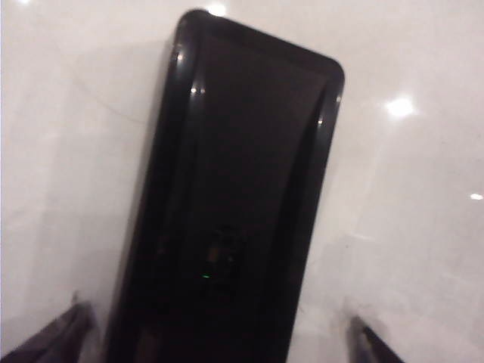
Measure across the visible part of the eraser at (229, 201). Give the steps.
Actual size: about 5.5 cm
Edge pixels: (142, 183), (314, 220)
Apparent size = sqrt((314 - 142)^2 + (220 - 183)^2) = 176 px
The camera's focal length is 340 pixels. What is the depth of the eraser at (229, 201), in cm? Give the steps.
Depth = focal length * actual size / apparent size = 340 * 5.5 / 176 = 10.6 cm
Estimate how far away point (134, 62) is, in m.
0.105
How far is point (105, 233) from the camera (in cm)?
10.7
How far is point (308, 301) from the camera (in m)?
0.125
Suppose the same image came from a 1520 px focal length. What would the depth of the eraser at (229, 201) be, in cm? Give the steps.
Depth = focal length * actual size / apparent size = 1520 * 5.5 / 176 = 47.5 cm
